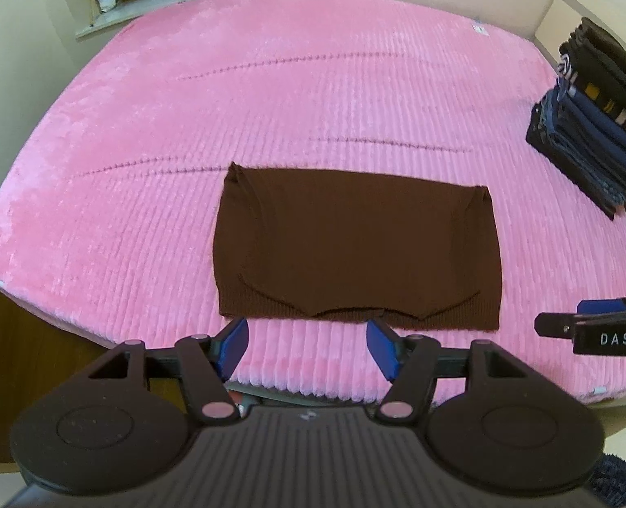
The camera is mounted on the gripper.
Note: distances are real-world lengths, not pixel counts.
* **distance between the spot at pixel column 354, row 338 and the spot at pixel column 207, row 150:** 43.7 centimetres
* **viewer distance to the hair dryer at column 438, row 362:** not in the image
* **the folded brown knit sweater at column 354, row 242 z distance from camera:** 44.5 centimetres
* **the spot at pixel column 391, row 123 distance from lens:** 56.4 centimetres
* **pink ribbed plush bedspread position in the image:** column 158, row 161
